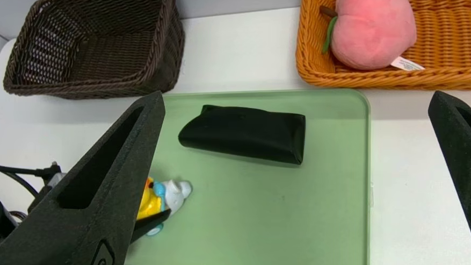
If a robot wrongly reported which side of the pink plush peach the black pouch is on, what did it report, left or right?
Right
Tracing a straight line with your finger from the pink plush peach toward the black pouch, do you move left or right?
Left
